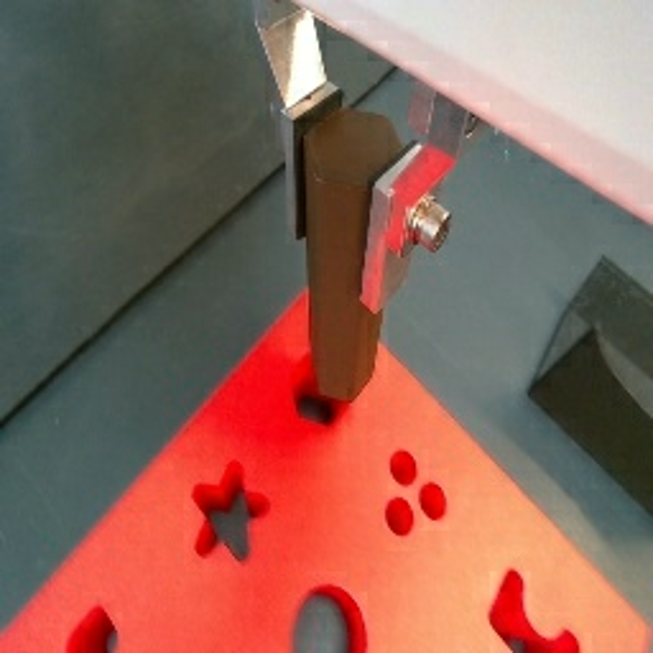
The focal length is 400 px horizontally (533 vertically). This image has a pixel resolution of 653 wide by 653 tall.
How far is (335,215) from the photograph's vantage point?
0.122m

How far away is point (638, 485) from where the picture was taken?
0.886 ft

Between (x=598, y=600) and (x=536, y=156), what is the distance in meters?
0.327

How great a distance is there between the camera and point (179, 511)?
0.198m

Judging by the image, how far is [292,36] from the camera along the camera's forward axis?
0.117 m

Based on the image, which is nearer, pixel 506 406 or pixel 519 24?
pixel 519 24

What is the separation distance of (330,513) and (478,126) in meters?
0.158

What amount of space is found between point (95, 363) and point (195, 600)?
153 mm

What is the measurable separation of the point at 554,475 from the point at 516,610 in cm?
10.4

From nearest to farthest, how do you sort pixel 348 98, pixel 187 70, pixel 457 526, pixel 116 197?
1. pixel 457 526
2. pixel 116 197
3. pixel 187 70
4. pixel 348 98

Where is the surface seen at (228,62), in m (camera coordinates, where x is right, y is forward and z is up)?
(-0.071, 0.312, 0.158)

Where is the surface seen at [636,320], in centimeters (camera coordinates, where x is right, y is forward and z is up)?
(25.0, 31.1, 0.5)

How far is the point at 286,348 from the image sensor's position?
23.9cm

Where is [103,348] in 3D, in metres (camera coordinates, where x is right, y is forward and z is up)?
(-0.152, 0.279, -0.010)

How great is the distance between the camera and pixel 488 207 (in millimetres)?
374

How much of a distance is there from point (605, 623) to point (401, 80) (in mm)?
398

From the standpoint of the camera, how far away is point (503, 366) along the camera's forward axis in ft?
1.012

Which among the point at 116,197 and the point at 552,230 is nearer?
the point at 116,197

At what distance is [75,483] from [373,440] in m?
0.183

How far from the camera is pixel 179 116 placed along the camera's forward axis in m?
0.294

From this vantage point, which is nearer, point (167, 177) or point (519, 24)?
point (519, 24)

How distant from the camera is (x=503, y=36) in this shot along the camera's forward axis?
66 millimetres

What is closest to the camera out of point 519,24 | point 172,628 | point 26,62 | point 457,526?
point 519,24
